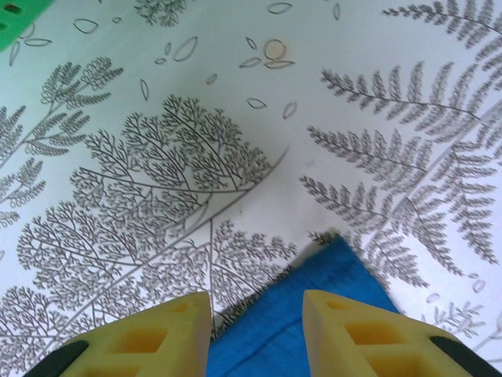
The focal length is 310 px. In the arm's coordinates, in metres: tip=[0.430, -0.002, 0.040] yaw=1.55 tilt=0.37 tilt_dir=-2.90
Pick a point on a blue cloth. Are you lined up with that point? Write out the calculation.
Blue cloth: at (263, 345)
Going straight down, the gripper lands at: (262, 275)
Offset right in the picture ≈ 0.000 m
Offset up in the picture ≈ -0.028 m
Picture right, in the arm's axes = (cos(yaw), sin(yaw)) = (cos(1.55), sin(1.55)) = (0.021, 1.000)
Picture up, in the arm's axes = (-sin(yaw), cos(yaw)) = (-1.000, 0.021)
Move = offset right × picture right + offset up × picture up = 0.000 × (0.021, 1.000) + (-0.028) × (-1.000, 0.021) = (0.028, -0.001) m
Goal = tip + move = (0.430, -0.002) + (0.028, -0.001) = (0.458, -0.003) m
Distance to move = √(0.028² + (-0.001)²) = 0.028 m
Lined up (within 0.02 m)? 0.028 ≥ 0.02, so no
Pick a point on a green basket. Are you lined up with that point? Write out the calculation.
Green basket: at (18, 13)
Going straight down, the gripper lands at: (262, 275)
Offset right in the picture ≈ -0.075 m
Offset up in the picture ≈ 0.091 m
Picture right, in the arm's axes = (cos(yaw), sin(yaw)) = (cos(1.55), sin(1.55)) = (0.021, 1.000)
Picture up, in the arm's axes = (-sin(yaw), cos(yaw)) = (-1.000, 0.021)
Move = offset right × picture right + offset up × picture up = -0.075 × (0.021, 1.000) + 0.091 × (-1.000, 0.021) = (-0.093, -0.073) m
Goal = tip + move = (0.430, -0.002) + (-0.093, -0.073) = (0.337, -0.075) m
Distance to move = √((-0.093)² + (-0.073)²) = 0.118 m
Lined up (within 0.02 m)? 0.118 ≥ 0.02, so no
